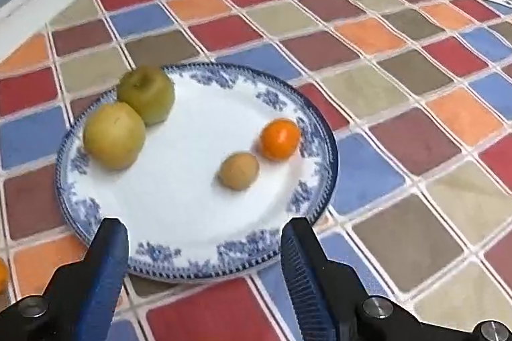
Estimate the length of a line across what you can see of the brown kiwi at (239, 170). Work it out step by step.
Actual span: about 3.2 cm
Opposite edges: (223, 187), (254, 156)
Span in pixels = sqrt((254 - 223)^2 + (187 - 156)^2) = 44 px
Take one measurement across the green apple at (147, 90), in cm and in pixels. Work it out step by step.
Actual span: about 4.8 cm
Opposite edges: (127, 73), (170, 110)
Span in pixels = sqrt((170 - 127)^2 + (110 - 73)^2) = 57 px
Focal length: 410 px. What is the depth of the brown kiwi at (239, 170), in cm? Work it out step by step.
Distance = focal length * actual span / span in pixels = 410 * 3.2 / 44 = 29.8 cm
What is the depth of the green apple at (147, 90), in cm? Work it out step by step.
Distance = focal length * actual span / span in pixels = 410 * 4.8 / 57 = 34.5 cm
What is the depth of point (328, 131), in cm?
32.2
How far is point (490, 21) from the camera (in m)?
0.483
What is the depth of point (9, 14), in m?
0.542
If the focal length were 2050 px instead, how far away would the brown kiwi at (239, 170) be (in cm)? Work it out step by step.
Distance = focal length * actual span / span in pixels = 2050 * 3.2 / 44 = 149.1 cm
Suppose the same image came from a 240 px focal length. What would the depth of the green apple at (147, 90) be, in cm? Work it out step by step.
Distance = focal length * actual span / span in pixels = 240 * 4.8 / 57 = 20.2 cm
